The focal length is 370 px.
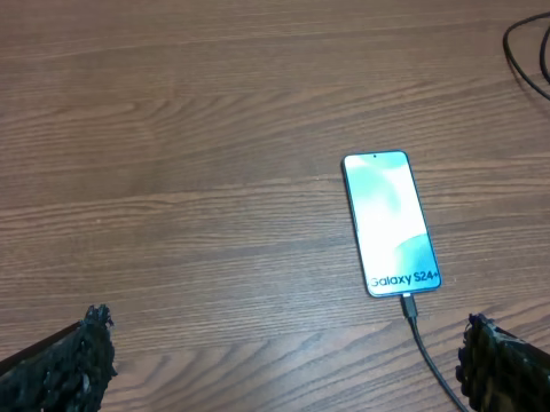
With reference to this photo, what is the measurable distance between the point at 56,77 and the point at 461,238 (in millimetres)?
504

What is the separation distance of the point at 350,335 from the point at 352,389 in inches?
1.81

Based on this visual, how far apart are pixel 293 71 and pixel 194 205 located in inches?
8.43

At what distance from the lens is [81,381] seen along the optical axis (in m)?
0.086

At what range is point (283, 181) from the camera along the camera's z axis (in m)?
0.407

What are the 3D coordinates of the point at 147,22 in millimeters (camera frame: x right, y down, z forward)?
(-168, -243, 497)

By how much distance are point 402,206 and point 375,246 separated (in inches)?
2.20

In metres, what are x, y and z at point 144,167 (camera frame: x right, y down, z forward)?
(-0.141, -0.042, 0.412)

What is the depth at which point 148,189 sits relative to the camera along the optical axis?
0.401 metres

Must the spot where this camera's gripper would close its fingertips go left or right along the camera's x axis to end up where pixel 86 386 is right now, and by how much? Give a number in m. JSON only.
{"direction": "left", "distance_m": 0.047}

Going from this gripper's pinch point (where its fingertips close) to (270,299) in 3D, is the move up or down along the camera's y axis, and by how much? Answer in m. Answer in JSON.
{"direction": "down", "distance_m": 0.056}

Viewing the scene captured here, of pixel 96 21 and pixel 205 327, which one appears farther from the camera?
pixel 96 21

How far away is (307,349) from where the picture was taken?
341 millimetres

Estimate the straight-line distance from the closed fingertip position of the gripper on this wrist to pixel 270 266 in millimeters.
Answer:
277

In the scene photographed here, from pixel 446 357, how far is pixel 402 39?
40.0 centimetres

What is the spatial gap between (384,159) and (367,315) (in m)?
0.171

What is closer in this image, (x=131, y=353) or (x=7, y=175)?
(x=131, y=353)

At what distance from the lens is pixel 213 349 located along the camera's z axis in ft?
1.117

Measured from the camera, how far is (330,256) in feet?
1.233

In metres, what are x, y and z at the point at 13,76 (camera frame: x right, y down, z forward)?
(-0.314, -0.156, 0.458)

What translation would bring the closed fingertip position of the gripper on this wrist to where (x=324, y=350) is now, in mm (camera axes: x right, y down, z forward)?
(43, 100, 246)

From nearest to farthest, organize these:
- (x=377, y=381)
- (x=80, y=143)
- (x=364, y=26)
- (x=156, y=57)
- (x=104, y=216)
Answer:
(x=377, y=381) < (x=104, y=216) < (x=80, y=143) < (x=156, y=57) < (x=364, y=26)

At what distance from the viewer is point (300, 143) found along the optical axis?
0.427 metres

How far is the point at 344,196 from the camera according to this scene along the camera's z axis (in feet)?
1.318

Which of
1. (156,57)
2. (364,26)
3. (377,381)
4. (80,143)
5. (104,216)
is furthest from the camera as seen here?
(364,26)

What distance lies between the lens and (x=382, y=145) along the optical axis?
42.8 cm
